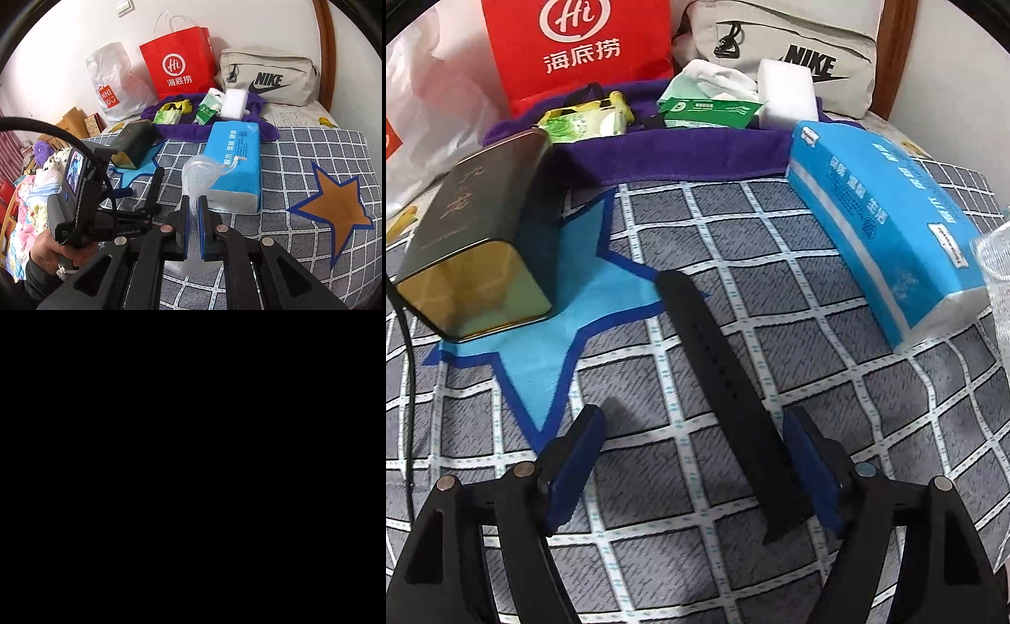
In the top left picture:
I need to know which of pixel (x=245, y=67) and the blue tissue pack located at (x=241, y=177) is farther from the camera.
Pixel (x=245, y=67).

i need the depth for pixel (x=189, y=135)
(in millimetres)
329 millimetres.

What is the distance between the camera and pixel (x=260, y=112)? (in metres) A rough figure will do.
0.34 metres.

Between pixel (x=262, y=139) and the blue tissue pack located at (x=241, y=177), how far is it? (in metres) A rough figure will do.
0.15 metres.

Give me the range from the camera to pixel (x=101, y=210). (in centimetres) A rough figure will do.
15 centimetres.

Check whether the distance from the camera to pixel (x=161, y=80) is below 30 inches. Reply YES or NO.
YES.

